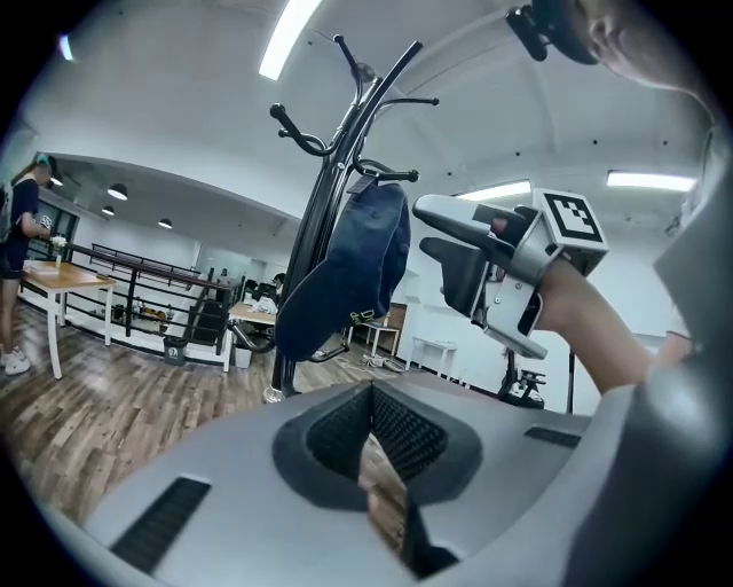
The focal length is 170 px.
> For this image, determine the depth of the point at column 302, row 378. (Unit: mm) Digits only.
2121
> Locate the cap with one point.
column 343, row 268
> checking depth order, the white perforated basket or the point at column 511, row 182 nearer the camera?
White perforated basket not found.
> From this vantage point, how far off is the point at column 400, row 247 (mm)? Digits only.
217
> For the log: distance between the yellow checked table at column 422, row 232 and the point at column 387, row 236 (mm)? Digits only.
Not in frame.
